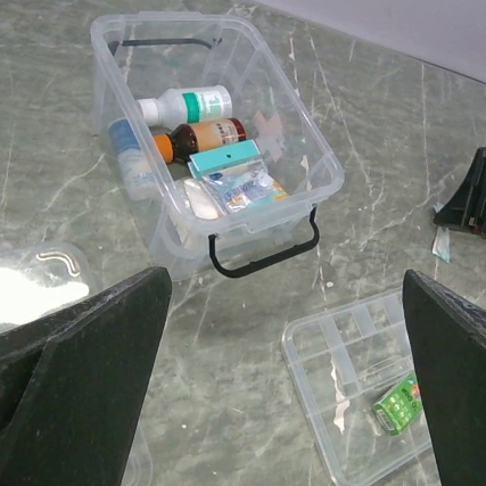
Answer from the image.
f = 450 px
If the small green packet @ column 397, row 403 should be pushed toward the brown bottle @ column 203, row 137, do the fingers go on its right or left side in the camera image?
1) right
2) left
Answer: 1
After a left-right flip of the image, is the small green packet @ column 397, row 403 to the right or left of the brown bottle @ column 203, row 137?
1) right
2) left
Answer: 2
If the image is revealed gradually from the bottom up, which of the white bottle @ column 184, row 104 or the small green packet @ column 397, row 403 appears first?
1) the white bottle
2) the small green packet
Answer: 2
